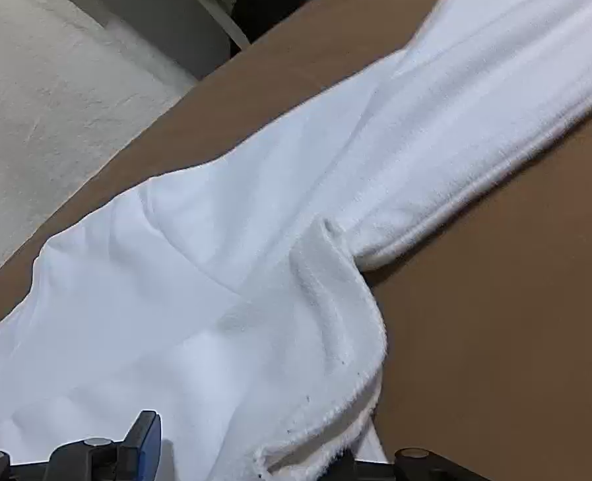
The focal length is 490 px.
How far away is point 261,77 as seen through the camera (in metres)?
0.400

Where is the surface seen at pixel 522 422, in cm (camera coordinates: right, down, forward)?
(5.7, 4.1, 10.5)

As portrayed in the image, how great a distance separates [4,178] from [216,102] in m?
0.440

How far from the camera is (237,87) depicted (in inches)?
16.51

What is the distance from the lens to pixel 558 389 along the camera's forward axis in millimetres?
105

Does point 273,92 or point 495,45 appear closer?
point 495,45

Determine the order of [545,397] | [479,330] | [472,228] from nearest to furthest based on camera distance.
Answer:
[545,397]
[479,330]
[472,228]

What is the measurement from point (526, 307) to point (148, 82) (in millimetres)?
684

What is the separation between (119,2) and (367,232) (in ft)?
2.719

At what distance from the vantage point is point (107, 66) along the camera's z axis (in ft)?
2.207

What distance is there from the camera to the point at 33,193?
26.73 inches

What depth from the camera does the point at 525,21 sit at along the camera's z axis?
21.0 centimetres

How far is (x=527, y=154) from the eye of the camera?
16.4cm

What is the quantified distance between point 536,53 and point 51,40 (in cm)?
67.4

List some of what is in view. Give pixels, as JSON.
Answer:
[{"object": "T-shirt", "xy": [204, 303]}]

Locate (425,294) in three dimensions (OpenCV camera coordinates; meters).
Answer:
(0.041, 0.016, 0.151)

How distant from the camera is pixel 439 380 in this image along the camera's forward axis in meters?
0.127

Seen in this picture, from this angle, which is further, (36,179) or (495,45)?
(36,179)
